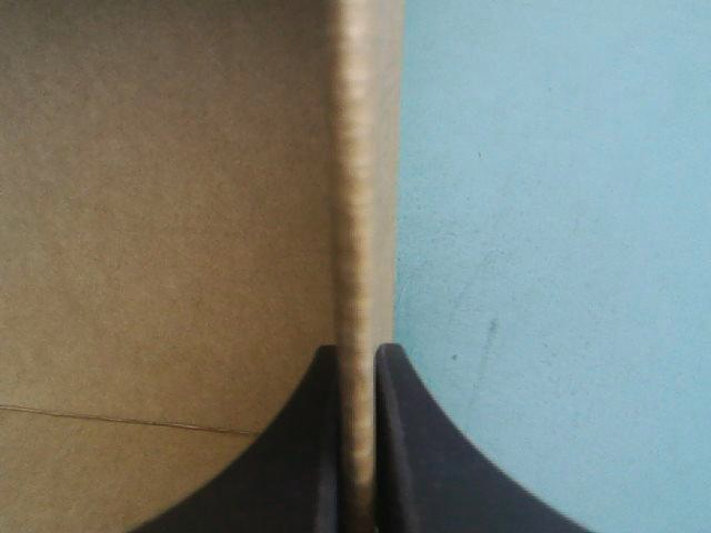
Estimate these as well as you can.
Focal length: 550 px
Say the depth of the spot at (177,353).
It's roughly 205 millimeters from the lens.
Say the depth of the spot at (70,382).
It's roughly 211 millimeters from the lens.
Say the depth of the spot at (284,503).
It's roughly 64 millimeters from the lens.
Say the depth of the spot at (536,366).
It's roughly 408 millimeters from the lens.
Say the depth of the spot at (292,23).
It's roughly 169 millimeters from the lens.
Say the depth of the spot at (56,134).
It's roughly 182 millimeters from the lens.
